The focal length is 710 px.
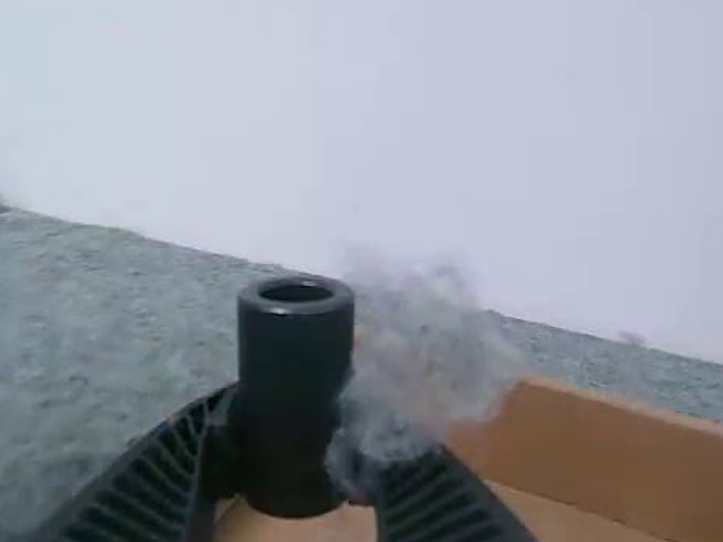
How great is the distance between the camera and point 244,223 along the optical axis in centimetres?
48.5

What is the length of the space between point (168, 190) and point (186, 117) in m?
0.055

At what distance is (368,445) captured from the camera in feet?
0.347

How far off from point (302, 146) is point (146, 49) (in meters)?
0.122

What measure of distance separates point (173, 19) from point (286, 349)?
0.400 meters

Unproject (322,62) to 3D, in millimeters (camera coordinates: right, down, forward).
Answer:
(-24, -128, 433)

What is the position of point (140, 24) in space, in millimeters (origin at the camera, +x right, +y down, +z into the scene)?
(-144, -161, 456)

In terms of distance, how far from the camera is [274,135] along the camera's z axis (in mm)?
458

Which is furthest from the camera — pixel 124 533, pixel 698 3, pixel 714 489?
pixel 698 3

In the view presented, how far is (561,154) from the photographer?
41.4 cm

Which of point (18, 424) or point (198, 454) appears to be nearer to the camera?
point (198, 454)

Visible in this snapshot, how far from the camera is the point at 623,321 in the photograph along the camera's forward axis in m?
0.434

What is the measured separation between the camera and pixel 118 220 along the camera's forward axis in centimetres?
51.2

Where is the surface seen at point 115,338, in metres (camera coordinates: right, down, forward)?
(-0.126, 0.035, 0.360)

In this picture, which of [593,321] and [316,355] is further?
[593,321]

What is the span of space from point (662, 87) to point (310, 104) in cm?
20.3

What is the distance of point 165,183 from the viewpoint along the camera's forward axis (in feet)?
1.615

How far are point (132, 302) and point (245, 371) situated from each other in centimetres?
31.6

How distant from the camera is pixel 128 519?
0.292 ft

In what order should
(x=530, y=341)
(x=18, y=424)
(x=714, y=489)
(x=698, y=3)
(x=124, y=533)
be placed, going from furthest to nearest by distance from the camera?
(x=530, y=341) > (x=698, y=3) > (x=18, y=424) > (x=714, y=489) > (x=124, y=533)

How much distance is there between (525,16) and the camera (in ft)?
1.295

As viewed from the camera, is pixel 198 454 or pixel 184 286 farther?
pixel 184 286

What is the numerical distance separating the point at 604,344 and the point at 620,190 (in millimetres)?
93
